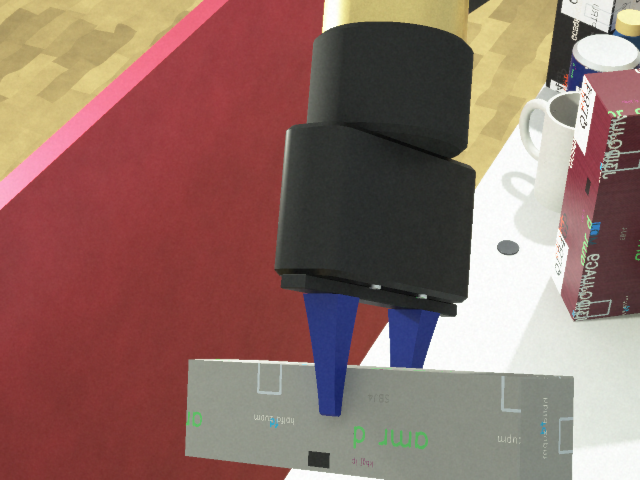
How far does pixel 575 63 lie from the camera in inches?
49.99

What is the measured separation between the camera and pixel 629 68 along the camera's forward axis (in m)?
1.253

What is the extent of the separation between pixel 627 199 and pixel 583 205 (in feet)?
0.130

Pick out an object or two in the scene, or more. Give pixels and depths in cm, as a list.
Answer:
- box (383, 421): 53.4 cm

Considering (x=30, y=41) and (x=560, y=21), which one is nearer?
(x=560, y=21)

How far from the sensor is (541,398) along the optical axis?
1.661 feet

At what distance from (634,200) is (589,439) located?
7.83 inches

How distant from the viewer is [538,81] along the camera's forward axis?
3.054m

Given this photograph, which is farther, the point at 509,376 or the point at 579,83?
the point at 579,83

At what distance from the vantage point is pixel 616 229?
43.03 inches

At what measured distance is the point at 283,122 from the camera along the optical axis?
1.388 m

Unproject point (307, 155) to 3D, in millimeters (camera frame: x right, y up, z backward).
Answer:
(-5, 35, -539)

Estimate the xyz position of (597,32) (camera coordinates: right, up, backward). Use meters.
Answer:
(0.287, 0.215, -1.355)

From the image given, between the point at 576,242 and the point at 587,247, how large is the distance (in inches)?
0.99

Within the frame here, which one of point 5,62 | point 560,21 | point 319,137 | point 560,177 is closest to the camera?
point 319,137

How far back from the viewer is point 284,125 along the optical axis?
1393 millimetres

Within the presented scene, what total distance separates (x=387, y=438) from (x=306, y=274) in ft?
0.245

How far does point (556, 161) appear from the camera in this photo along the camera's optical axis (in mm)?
1239
